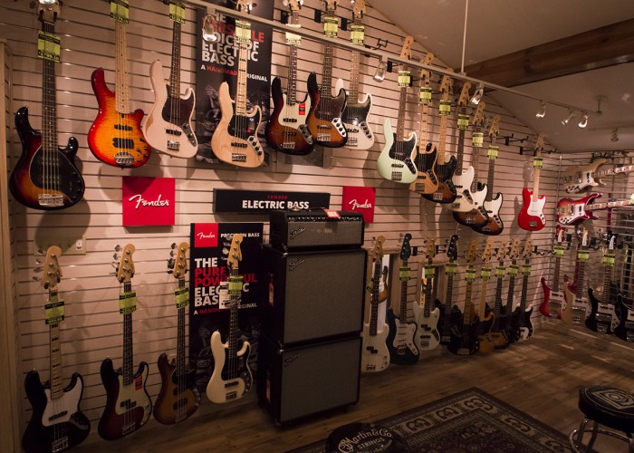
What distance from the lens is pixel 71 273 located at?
7.26 ft

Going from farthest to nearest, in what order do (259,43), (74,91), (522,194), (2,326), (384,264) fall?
(522,194), (384,264), (259,43), (74,91), (2,326)

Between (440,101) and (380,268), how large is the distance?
1449mm

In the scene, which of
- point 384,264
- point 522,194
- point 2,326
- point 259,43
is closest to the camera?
point 2,326

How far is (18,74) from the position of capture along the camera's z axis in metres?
2.00

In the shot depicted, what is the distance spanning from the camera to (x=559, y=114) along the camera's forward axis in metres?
3.81

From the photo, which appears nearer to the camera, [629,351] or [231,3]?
[231,3]

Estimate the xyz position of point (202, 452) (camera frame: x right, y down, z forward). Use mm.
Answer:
(-663, 1307, 2271)

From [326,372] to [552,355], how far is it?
263 cm

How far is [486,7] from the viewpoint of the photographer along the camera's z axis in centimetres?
273

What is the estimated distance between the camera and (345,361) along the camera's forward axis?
2.65 metres

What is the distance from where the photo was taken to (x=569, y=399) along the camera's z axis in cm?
304

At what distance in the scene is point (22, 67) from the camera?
1996 mm

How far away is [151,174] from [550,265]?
178 inches

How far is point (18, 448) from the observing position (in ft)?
6.40

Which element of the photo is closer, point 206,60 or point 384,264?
point 206,60

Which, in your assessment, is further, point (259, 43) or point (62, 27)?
point (259, 43)

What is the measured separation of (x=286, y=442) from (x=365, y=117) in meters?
2.19

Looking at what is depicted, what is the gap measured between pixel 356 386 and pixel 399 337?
759mm

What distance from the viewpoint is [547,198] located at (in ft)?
15.0

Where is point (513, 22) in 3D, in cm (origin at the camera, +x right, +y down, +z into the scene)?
(140, -146, 280)

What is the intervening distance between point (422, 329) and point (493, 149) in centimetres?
179

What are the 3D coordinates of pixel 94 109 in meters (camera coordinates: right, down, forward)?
(-1.24, -0.65, 2.18)
